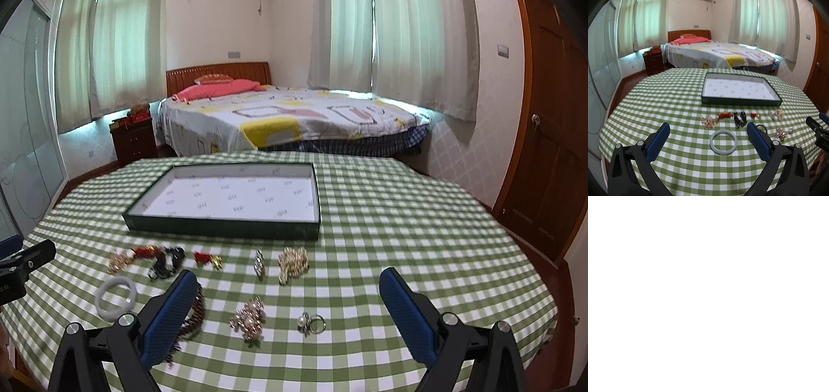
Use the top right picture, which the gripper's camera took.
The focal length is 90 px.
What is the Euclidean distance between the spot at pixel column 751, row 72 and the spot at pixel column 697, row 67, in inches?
About 21.6 inches.

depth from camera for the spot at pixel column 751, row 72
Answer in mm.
651 millimetres from the camera.

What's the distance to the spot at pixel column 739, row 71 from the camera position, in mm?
That's 642 millimetres.

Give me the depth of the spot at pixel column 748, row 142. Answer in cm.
The depth is 20.7 centimetres.

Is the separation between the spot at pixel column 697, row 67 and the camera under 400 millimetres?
No

